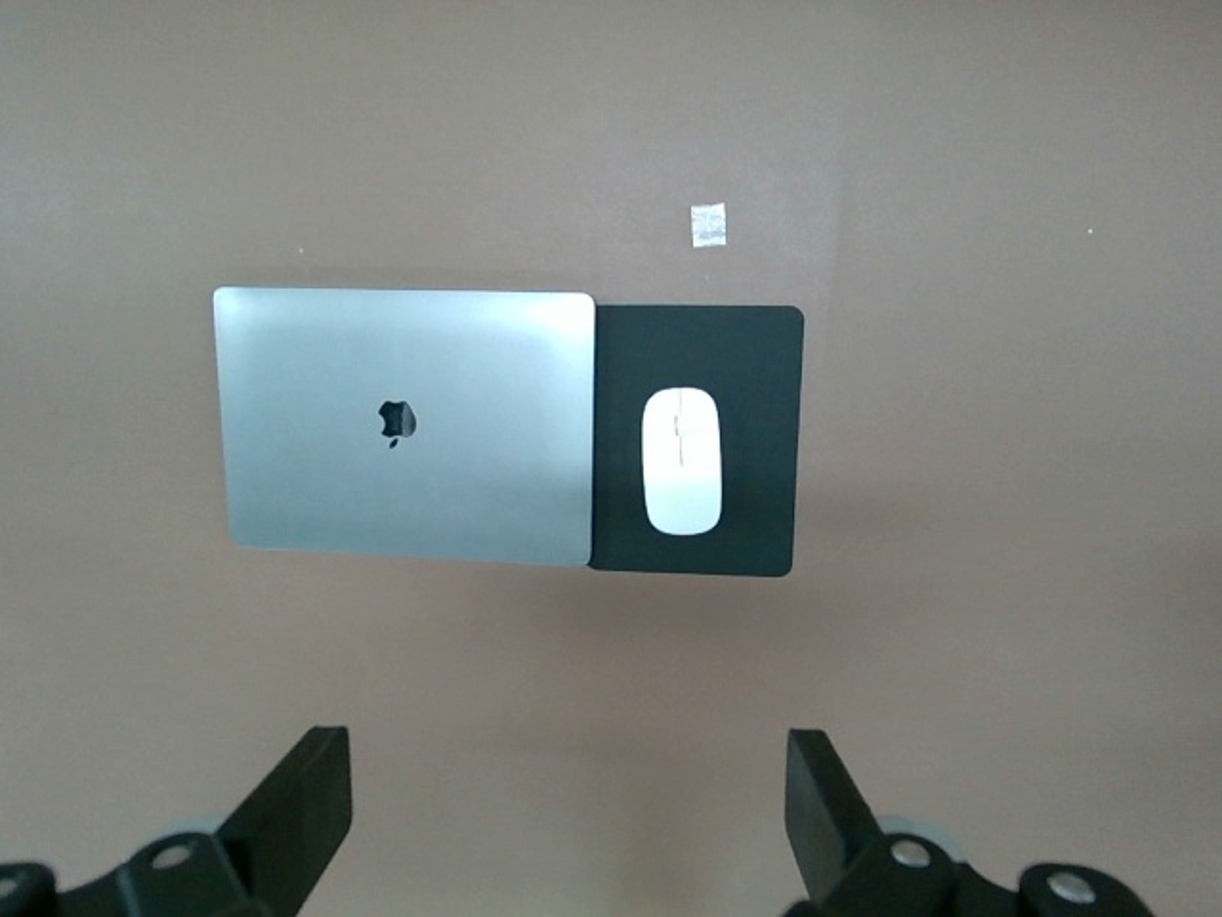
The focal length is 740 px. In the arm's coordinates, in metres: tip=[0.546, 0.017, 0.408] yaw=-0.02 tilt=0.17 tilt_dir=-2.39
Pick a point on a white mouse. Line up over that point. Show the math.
White mouse: at (680, 430)
Spot straight below the gripper: (668, 439)
Error right in the picture ≈ 0.009 m
Error up in the picture ≈ 0.006 m
Picture right, in the arm's axes = (cos(yaw), sin(yaw)) = (cos(-0.02), sin(-0.02)) = (1.000, -0.020)
Picture up, in the arm's axes = (-sin(yaw), cos(yaw)) = (0.020, 1.000)
Move = error right × picture right + error up × picture up = 0.009 × (1.000, -0.020) + 0.006 × (0.020, 1.000) = (0.009, 0.006) m
New position = tip + move = (0.546, 0.017) + (0.009, 0.006) = (0.555, 0.023) m
Distance to move = √(0.009² + 0.006²) = 0.011 m
Lined up before moving (within 0.02 m)? 0.011 < 0.02, so yes
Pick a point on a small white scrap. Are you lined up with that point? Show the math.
Small white scrap: at (707, 214)
Spot straight below the gripper: (668, 439)
Error right in the picture ≈ 0.028 m
Error up in the picture ≈ 0.162 m
Picture right, in the arm's axes = (cos(yaw), sin(yaw)) = (cos(-0.02), sin(-0.02)) = (1.000, -0.020)
Picture up, in the arm's axes = (-sin(yaw), cos(yaw)) = (0.020, 1.000)
Move = error right × picture right + error up × picture up = 0.028 × (1.000, -0.020) + 0.162 × (0.020, 1.000) = (0.031, 0.161) m
New position = tip + move = (0.546, 0.017) + (0.031, 0.161) = (0.577, 0.178) m
Distance to move = √(0.031² + 0.161²) = 0.164 m
Lined up (within 0.02 m)? 0.164 ≥ 0.02, so no
